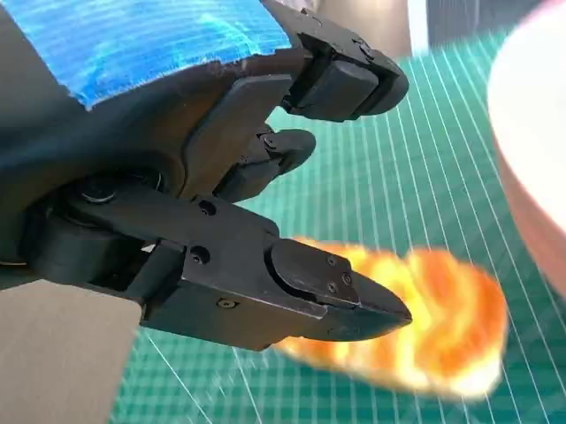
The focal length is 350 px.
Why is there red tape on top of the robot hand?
The tape is blue, not red.
Can you tell how far the surface at (175, 411) is from the camera?
approx. 0.192m
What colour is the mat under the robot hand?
Green with pale lines
Roughly how far is the mat at pixel (416, 203) from the surface at (357, 223) in the actual scene?
approx. 0.039m
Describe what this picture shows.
A robot hand reaches over a lined mat with a blurry, bread-like item on it and a pale rounded object at the right edge.
